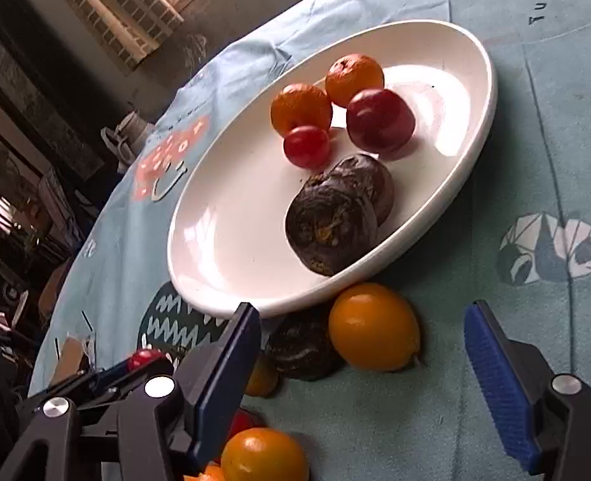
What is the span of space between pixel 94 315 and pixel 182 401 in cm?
40.1

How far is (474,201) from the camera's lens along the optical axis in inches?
6.75

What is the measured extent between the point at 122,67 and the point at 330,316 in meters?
1.410

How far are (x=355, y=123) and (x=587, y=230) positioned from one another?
139 millimetres

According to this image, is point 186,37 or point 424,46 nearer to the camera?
point 424,46

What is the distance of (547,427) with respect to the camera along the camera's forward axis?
0.061m

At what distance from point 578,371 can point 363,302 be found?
0.285 feet

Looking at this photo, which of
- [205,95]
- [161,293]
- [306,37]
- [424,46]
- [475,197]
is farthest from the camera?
[205,95]

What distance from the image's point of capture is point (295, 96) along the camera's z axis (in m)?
0.265

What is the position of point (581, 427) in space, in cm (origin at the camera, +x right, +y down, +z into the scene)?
(5.2, 3.8, 5.4)

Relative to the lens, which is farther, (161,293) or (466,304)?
(161,293)

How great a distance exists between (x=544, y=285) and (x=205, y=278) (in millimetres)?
205

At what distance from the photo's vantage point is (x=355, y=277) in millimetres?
158

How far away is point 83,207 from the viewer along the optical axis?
1.944 meters

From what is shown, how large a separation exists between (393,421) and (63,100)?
5.686 ft

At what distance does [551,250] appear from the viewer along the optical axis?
0.426ft

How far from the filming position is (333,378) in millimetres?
176

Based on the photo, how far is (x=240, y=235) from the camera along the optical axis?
285 millimetres

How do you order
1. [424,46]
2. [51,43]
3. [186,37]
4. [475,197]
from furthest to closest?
[51,43] > [186,37] > [424,46] > [475,197]

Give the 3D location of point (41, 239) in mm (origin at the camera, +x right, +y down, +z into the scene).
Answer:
(-2006, 39, 2594)

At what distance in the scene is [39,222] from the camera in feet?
8.232

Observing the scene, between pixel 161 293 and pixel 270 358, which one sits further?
pixel 161 293

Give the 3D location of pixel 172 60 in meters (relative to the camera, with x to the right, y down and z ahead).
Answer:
(-0.485, -0.651, 1.308)
